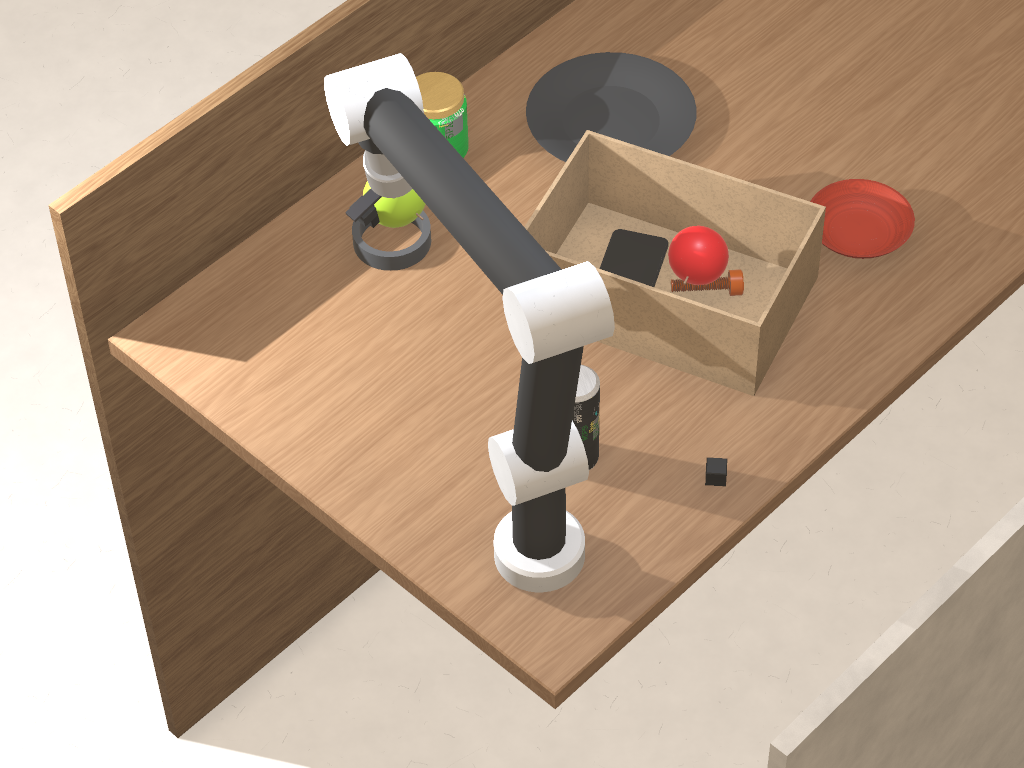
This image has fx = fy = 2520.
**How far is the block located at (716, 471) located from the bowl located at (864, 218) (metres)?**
0.44 m

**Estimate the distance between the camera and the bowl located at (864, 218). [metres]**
3.03 m

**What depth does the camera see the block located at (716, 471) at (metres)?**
2.76 m

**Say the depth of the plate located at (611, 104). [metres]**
3.16 m

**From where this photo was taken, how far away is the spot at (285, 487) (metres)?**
2.81 m

